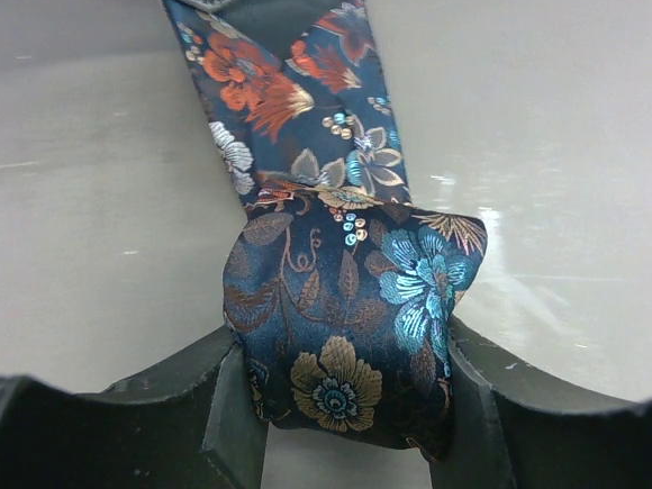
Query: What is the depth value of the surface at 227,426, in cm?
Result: 8.3 cm
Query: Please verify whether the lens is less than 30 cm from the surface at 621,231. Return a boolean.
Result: true
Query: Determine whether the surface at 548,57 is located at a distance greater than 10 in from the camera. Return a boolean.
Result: false
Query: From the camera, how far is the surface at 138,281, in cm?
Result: 16.1 cm
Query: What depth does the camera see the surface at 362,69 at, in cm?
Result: 15.8 cm
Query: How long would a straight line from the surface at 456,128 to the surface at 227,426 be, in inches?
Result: 5.2 in
